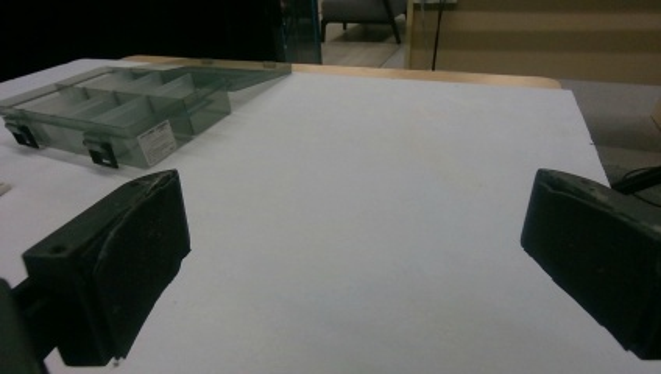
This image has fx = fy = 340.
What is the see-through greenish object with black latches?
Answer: It is a plastic organizer box with divided compartments.
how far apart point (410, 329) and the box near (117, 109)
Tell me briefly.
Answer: Close to 0.310 meters.
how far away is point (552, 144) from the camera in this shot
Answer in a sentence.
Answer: I'd say 0.271 meters.
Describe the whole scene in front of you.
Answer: A white-covered table fills most of the view, with a clear plastic compartment box on its left side. Your two dark gripper fingers reach in from the left and right edges. Beyond the table, part of a chair and a tan surface are visible in the background.
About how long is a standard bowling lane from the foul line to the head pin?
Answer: It is about 60 feet, or roughly 18 metres, long.
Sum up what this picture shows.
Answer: The picture shows a mostly empty white tabletop with a translucent compartment box on the left, seen between your two black gripper fingers.
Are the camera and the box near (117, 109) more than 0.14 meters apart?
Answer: Yes
